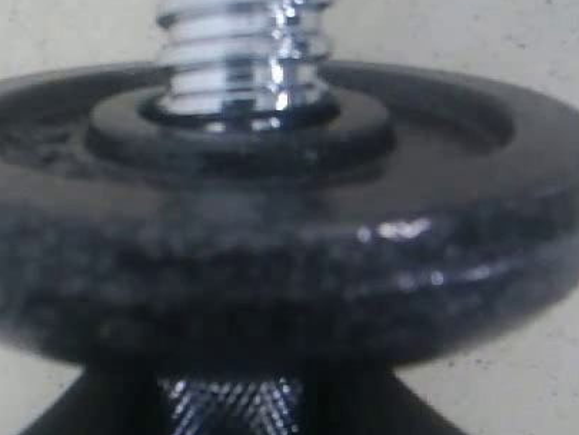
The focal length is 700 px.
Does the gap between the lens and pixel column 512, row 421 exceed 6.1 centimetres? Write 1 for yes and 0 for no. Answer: 1
